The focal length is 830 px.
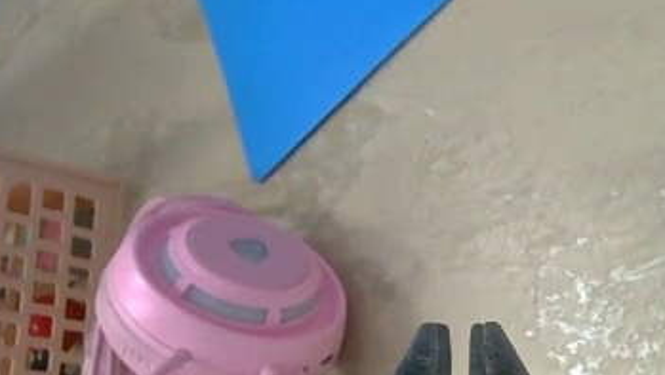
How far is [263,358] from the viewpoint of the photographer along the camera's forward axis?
0.330 m

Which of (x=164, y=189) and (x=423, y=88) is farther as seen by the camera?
(x=164, y=189)

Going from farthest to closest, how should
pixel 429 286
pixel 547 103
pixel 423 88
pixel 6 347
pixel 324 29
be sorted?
pixel 6 347 → pixel 324 29 → pixel 423 88 → pixel 429 286 → pixel 547 103

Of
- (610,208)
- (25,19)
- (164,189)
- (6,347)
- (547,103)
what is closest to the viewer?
(610,208)

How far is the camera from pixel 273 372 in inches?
12.92

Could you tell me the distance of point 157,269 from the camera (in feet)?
1.141

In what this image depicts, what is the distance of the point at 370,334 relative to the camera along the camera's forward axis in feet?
1.239

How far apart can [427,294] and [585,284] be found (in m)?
0.081

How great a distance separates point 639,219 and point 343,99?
18.9 centimetres

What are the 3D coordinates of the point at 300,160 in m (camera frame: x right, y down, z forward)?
(-0.015, -0.014, 0.452)

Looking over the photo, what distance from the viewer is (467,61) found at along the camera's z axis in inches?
14.68

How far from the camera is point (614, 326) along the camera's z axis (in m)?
0.281

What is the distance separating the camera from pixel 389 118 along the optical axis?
0.404m

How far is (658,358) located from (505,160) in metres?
0.109

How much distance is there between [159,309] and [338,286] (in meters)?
0.086

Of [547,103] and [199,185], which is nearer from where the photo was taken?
[547,103]

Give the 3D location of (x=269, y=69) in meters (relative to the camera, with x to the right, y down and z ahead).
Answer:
(-0.033, -0.066, 0.485)

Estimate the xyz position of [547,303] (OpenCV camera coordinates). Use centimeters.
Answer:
(8.2, 4.4, 30.7)

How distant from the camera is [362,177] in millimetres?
409

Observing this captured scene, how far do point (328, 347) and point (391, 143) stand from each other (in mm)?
104

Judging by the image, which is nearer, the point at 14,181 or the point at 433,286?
the point at 433,286

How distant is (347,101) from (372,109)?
2.1 centimetres

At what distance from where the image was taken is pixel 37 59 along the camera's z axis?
801 millimetres
